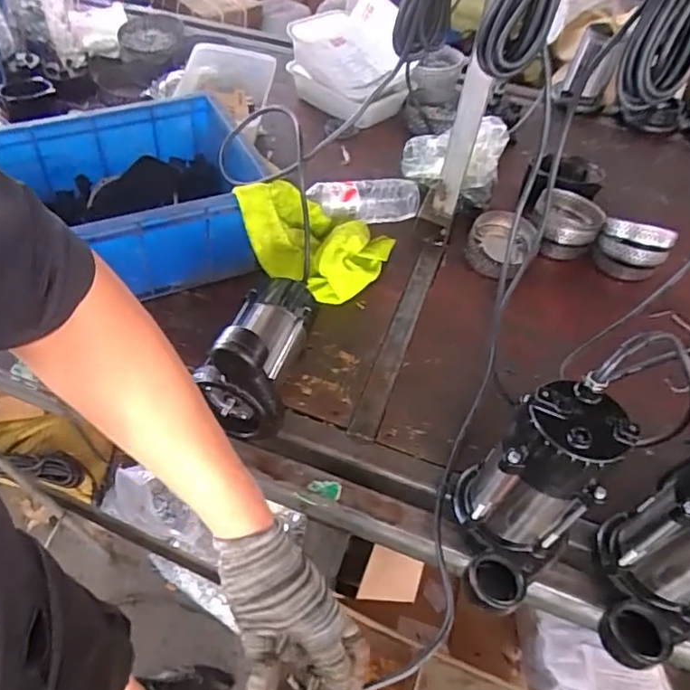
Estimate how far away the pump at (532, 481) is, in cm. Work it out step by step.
Edges: (618, 403), (468, 589)
True span ≈ 22.4 cm
Apparent span = √((618 − 468)² + (589 − 403)²) = 239 px
Focal length ≈ 560 px
Depth = focal length × true span ÷ apparent span = 560 × 22.4 ÷ 239 = 52.5 cm
